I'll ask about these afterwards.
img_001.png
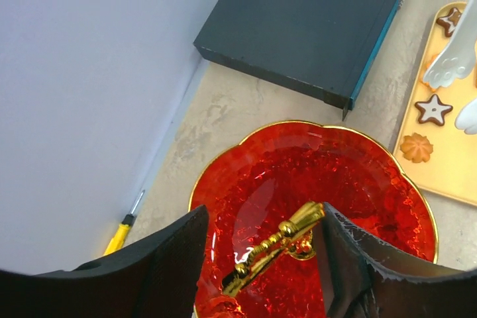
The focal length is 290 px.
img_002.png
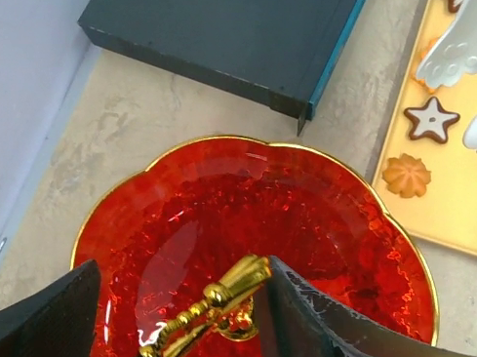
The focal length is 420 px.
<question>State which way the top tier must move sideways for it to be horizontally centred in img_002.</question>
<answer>left</answer>
